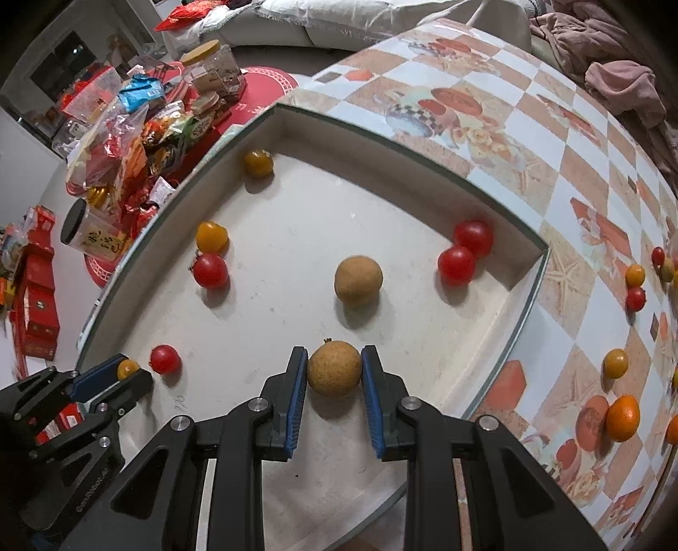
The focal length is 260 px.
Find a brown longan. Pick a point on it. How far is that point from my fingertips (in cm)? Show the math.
Where the fingertips would meet: at (334, 361), depth ≈ 12.9 cm
Brown longan: at (334, 370), depth ≈ 10.8 cm
Forward = object depth - fingertip depth = 10.8 - 12.9 = -2.1 cm
Right of the fingertips ≈ 0.0 cm
Down from the fingertips ≈ -0.2 cm
Distance = √(forward² + right² + down²) = √((-2.1)² + 0.0² + (-0.2)²) = 2.1 cm
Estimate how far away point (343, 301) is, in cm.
13.2
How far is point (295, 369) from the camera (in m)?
0.10
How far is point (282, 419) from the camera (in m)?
0.07
